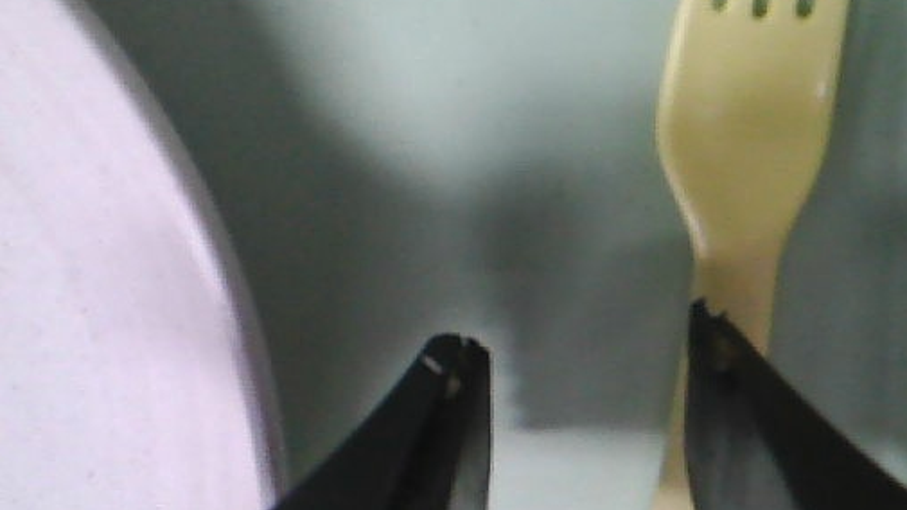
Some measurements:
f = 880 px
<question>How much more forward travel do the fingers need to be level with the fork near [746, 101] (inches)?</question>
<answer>1.0 inches</answer>
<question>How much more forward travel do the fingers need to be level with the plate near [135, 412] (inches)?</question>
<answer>0.8 inches</answer>
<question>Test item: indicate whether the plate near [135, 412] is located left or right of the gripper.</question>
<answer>Left</answer>
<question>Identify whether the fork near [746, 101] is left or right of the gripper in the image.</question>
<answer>Right</answer>
